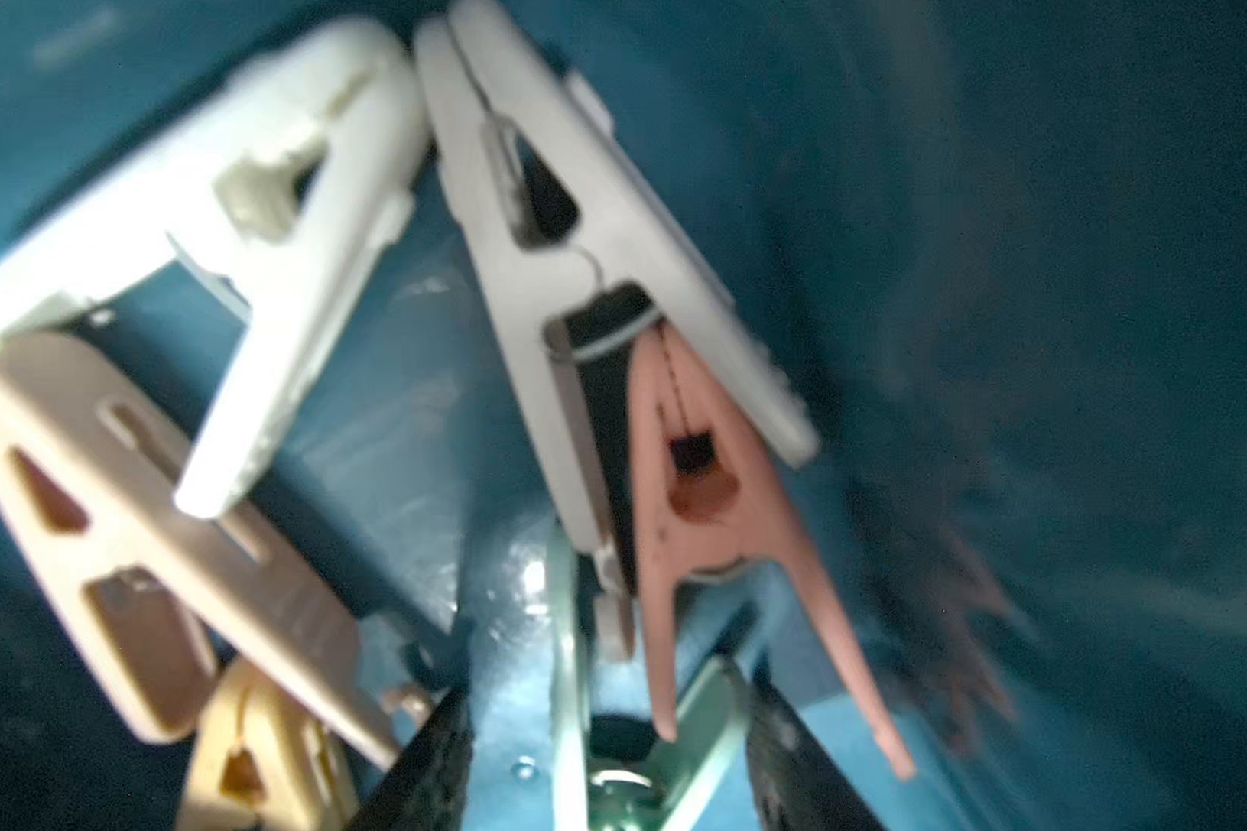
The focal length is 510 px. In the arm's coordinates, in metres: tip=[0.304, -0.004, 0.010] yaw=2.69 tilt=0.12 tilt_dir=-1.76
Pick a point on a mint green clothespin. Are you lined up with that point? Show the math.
Mint green clothespin: at (641, 787)
Going straight down, the gripper lands at: (598, 717)
Error right in the picture ≈ 0.008 m
Error up in the picture ≈ -0.007 m
Picture right, in the arm's axes = (cos(yaw), sin(yaw)) = (cos(2.69), sin(2.69)) = (-0.900, 0.436)
Picture up, in the arm's axes = (-sin(yaw), cos(yaw)) = (-0.436, -0.900)
Move = error right × picture right + error up × picture up = 0.008 × (-0.900, 0.436) + (-0.007) × (-0.436, -0.900) = (-0.004, 0.010) m
Goal = tip + move = (0.304, -0.004) + (-0.004, 0.010) = (0.300, 0.006) m
Distance to move = √((-0.004)² + 0.010²) = 0.011 m
Lined up (within 0.02 m)? 0.011 < 0.02, so yes
